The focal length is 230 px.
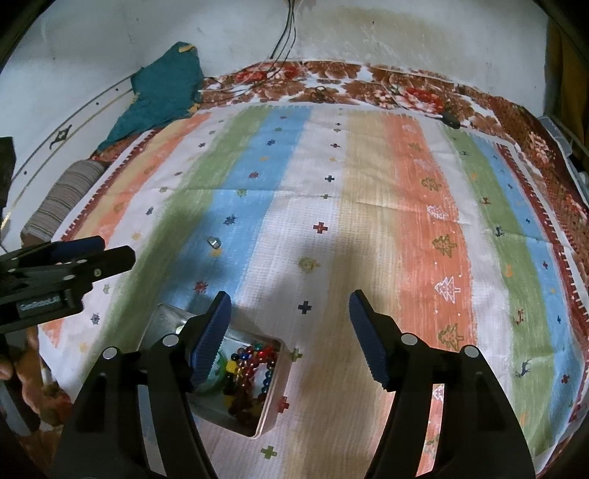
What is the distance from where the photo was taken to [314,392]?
19.4 centimetres

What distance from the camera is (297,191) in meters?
0.366

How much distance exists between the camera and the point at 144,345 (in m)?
0.176

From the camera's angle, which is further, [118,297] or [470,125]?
[470,125]

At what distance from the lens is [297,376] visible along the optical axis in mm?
207

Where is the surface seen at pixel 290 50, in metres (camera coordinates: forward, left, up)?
(0.696, 0.014, 0.788)

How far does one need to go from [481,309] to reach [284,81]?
2.982 ft

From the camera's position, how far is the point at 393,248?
28.6 cm

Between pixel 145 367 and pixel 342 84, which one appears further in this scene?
pixel 342 84

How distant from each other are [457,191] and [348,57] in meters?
0.724

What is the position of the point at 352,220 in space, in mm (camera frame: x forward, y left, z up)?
(318, -84, 28)

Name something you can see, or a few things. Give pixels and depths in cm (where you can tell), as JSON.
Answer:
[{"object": "small metal tray", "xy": [274, 390], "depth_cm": 15.2}, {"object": "small silver ring", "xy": [213, 241]}]

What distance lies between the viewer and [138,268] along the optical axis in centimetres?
30.4

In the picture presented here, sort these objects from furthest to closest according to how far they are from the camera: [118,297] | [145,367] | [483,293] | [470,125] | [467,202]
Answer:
1. [470,125]
2. [467,202]
3. [118,297]
4. [483,293]
5. [145,367]

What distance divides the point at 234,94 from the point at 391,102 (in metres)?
0.564

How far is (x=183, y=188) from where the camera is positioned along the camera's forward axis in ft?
1.348

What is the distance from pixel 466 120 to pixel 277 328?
0.819 meters

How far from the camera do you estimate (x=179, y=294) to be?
0.909ft
